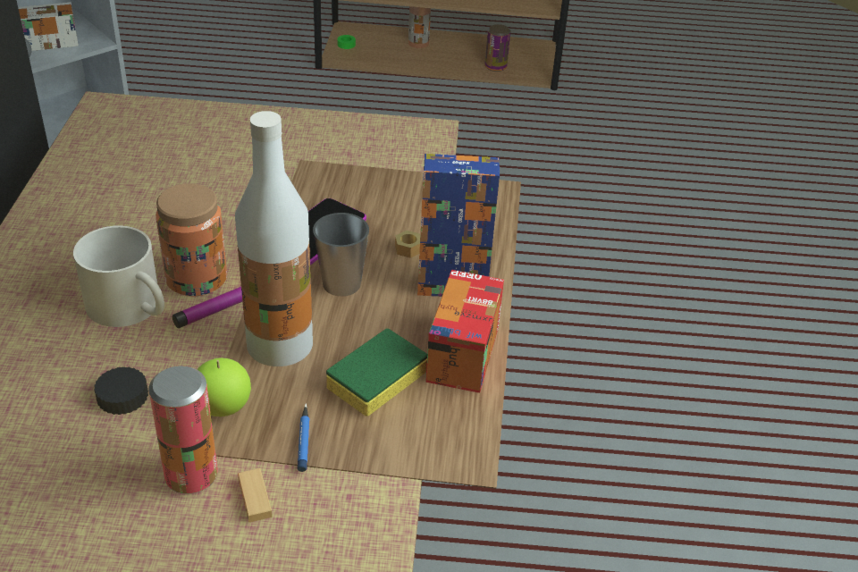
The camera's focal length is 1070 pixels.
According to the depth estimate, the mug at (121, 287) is 1.21m from the camera.
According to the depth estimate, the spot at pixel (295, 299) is 1.15m from the camera.
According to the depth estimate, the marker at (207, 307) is 1.25m from the camera.
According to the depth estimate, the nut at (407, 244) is 1.36m from the camera.
